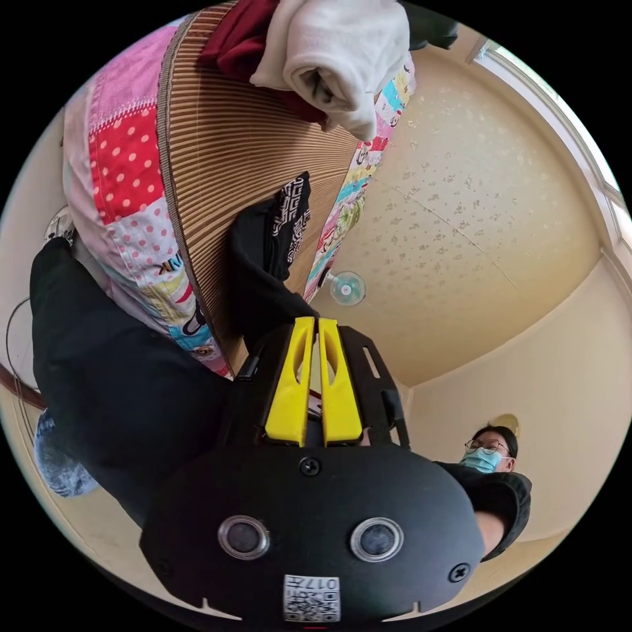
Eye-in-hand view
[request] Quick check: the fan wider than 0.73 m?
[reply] No.
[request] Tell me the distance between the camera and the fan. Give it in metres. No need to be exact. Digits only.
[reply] 1.8
